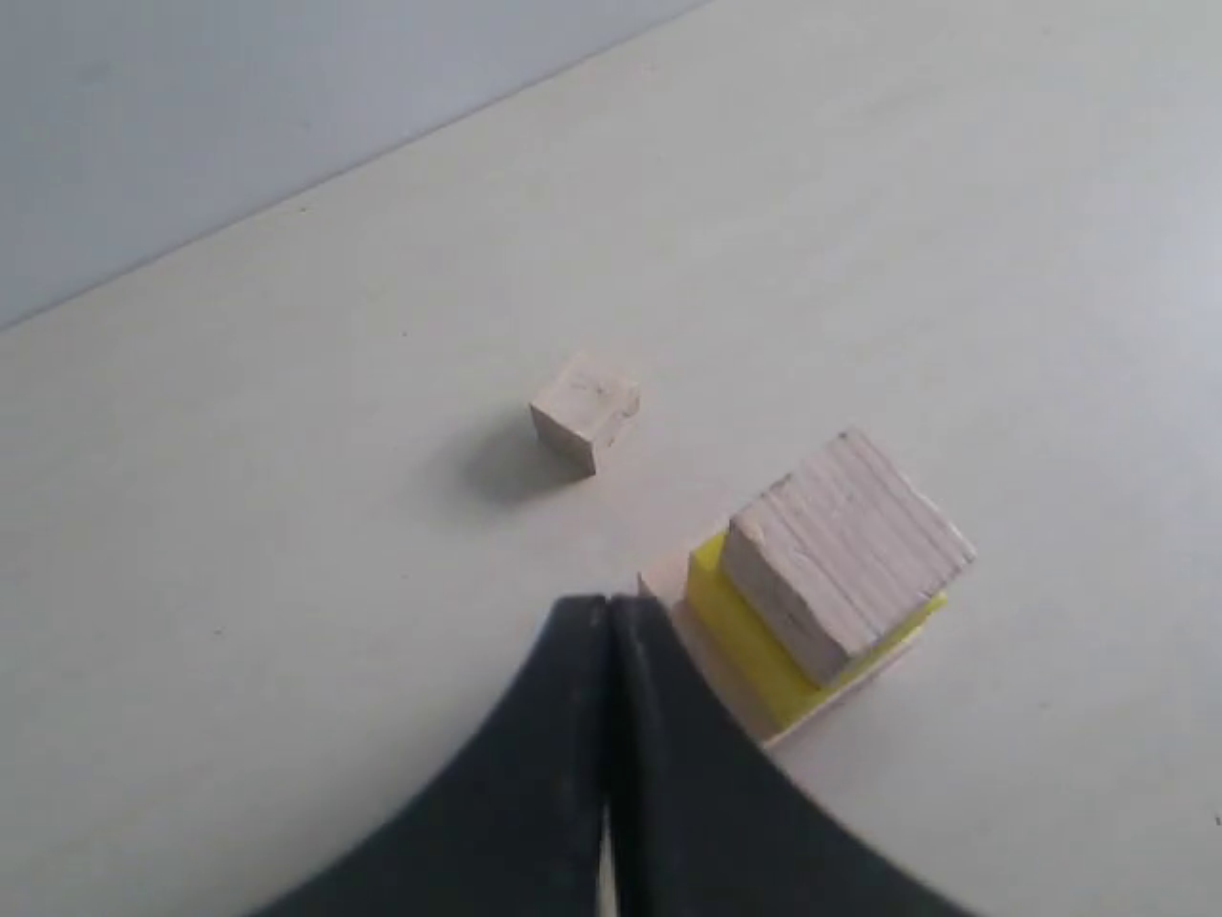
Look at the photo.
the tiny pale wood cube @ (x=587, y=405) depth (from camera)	45.9 cm.
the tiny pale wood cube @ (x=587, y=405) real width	4.4 cm.
